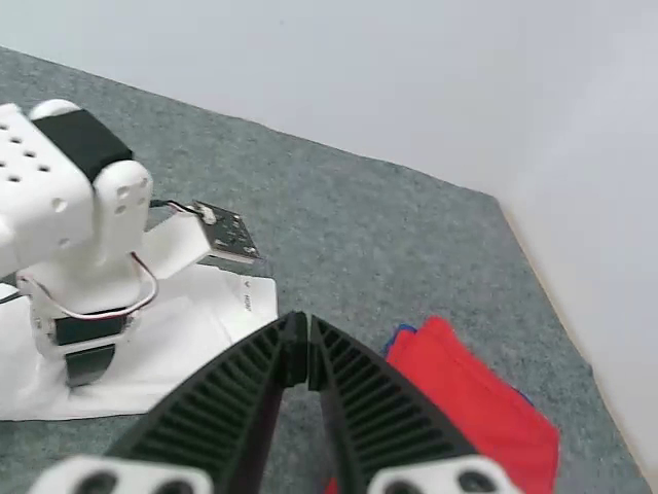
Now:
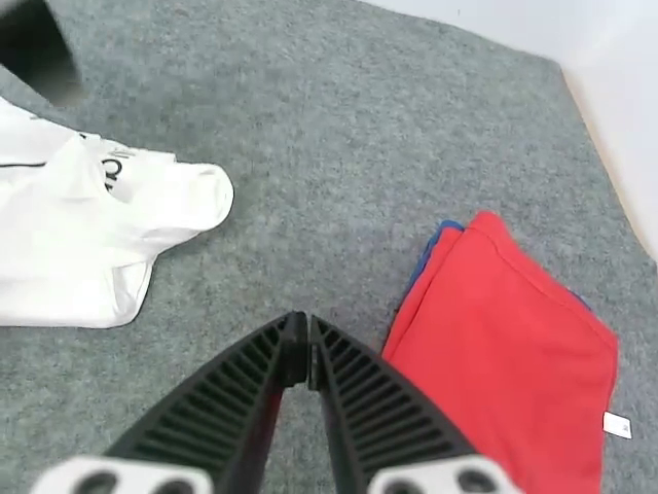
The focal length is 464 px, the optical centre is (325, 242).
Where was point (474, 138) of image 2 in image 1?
[425, 256]
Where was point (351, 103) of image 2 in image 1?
[320, 226]
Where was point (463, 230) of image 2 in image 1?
[415, 331]
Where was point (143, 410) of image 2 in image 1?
hidden
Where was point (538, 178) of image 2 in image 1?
[482, 291]
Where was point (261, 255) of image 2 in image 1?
hidden
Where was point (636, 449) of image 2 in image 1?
out of view
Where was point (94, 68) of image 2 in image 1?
hidden
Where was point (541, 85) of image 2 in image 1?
[481, 215]
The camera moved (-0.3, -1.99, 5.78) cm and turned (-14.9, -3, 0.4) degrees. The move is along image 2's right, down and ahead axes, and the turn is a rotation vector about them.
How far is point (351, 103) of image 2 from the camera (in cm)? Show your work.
Match in image 1: (320, 226)
Lens distortion: small
Corrected for the turn = (320, 226) rotated by (14.9, 3, -0.4) degrees = (344, 101)
Parallax in x = 344 - 351 = -7 px, too small to triangulate
Estimated depth ≈ 43.0 cm
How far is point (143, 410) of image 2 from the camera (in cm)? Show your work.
Match in image 1: hidden, so can't triangulate
Estimated depth ≈ 25.2 cm
